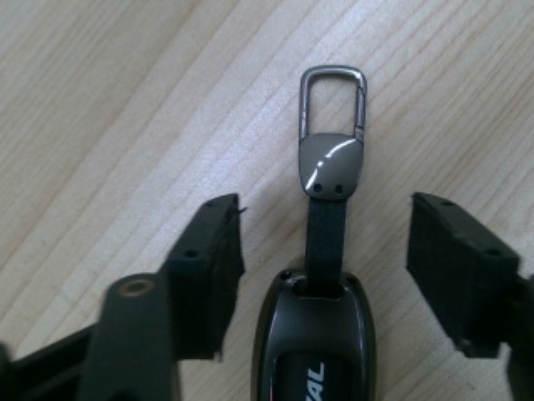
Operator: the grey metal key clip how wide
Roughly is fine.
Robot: 2 cm
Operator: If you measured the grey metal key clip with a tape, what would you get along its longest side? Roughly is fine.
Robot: 4 cm
